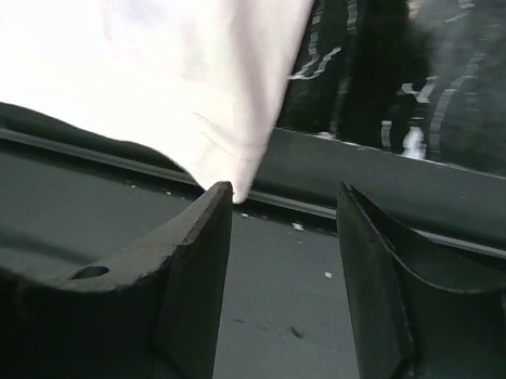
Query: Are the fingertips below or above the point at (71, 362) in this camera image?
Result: above
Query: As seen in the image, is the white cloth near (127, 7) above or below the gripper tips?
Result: above
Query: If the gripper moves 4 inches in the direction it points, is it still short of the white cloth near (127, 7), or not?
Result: no
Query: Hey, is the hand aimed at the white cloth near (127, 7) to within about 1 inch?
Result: no
